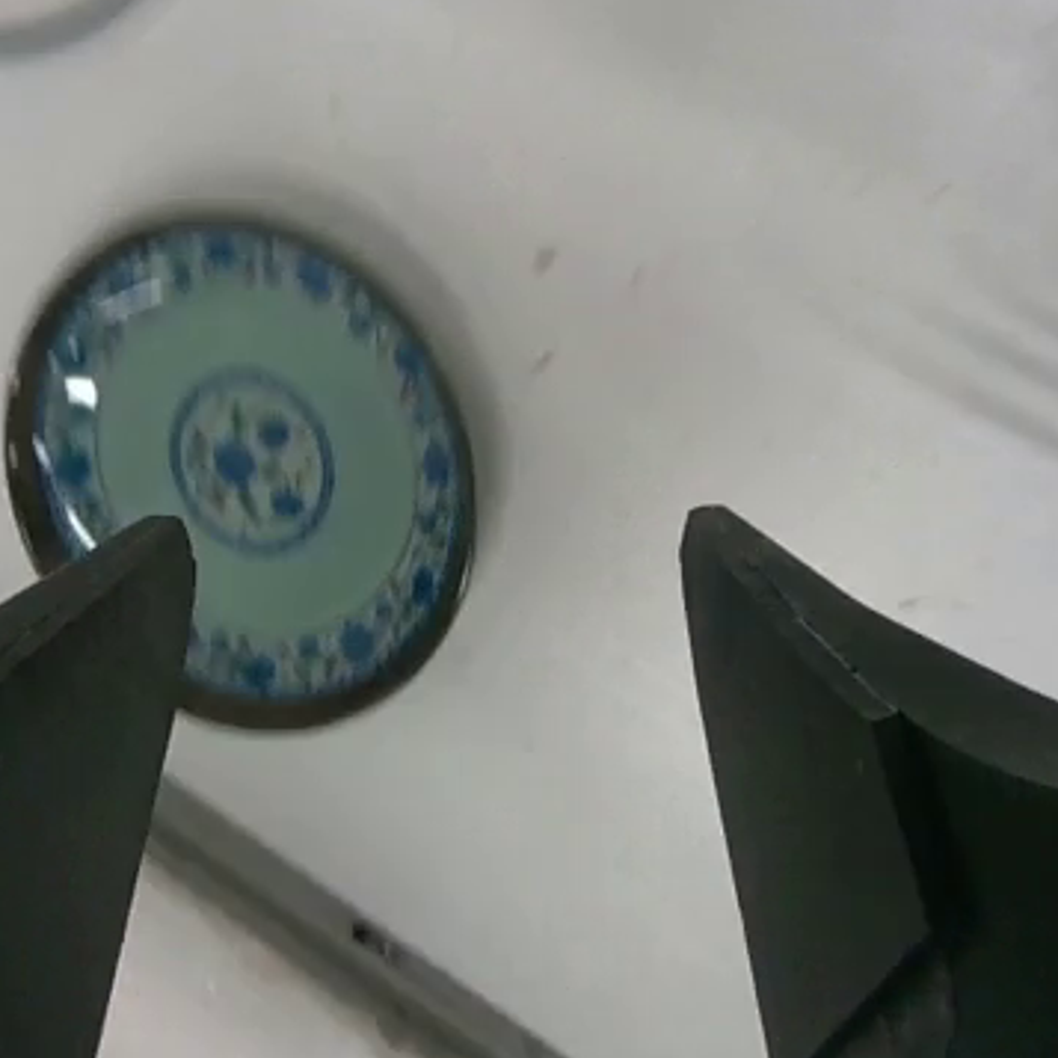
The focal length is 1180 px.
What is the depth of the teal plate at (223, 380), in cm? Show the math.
Physical span ~ 14.9 cm
Edge pixels: (62, 286), (437, 645)
Span in the image = sqrt((437 - 62)**2 + (645 - 286)**2) = 519 px
Distance from the camera = focal length * physical span / span in the image = 1180 * 14.9 / 519 = 33.9 cm
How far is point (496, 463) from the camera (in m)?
0.318
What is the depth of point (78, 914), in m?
0.106
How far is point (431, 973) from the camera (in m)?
0.360
